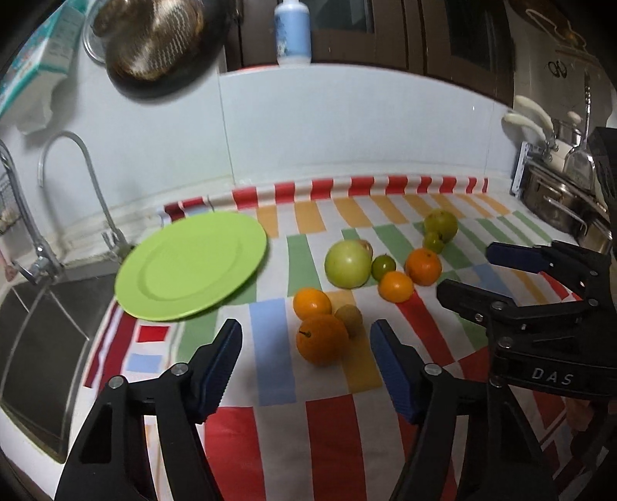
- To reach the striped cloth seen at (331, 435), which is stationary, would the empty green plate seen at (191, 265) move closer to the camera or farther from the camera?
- Closer
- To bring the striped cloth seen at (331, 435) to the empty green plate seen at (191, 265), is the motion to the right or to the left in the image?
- Left
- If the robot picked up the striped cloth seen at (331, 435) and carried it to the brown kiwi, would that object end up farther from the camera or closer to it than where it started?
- Farther
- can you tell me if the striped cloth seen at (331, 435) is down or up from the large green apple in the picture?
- Down
